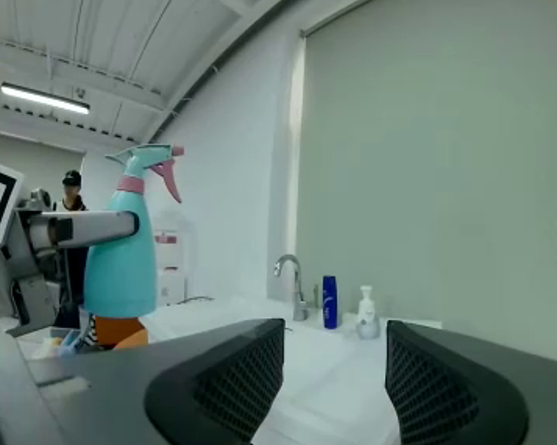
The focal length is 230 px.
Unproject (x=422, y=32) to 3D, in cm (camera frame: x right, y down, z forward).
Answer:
(61.6, -89.5, 76.2)

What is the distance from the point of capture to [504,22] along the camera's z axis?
47.3cm

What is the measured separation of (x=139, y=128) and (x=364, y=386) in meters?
4.54

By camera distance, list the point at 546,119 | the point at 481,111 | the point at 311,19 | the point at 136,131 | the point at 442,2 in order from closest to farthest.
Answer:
1. the point at 546,119
2. the point at 481,111
3. the point at 442,2
4. the point at 311,19
5. the point at 136,131

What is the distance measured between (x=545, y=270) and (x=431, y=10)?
4.046 feet

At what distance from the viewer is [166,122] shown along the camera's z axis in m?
3.26

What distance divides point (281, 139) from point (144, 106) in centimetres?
246.9

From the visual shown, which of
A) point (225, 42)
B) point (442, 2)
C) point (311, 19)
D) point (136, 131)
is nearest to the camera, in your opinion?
point (442, 2)

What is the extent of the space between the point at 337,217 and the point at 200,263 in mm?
1090

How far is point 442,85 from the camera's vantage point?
0.70 metres

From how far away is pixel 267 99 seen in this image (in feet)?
4.25

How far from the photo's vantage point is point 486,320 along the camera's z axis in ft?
1.74

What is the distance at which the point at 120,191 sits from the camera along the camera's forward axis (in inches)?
10.09

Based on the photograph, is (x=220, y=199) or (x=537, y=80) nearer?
(x=537, y=80)

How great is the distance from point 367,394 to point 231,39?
7.423ft

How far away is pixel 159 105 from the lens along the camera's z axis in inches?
109.38

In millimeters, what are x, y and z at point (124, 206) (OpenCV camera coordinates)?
(-168, -15, 244)

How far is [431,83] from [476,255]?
0.71m

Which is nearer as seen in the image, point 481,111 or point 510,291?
point 510,291

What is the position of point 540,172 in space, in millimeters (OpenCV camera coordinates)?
(787, -149, 433)

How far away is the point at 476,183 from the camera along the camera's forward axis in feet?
1.95

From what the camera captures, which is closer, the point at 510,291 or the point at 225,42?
the point at 510,291

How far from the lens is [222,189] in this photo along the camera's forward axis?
1.54 metres
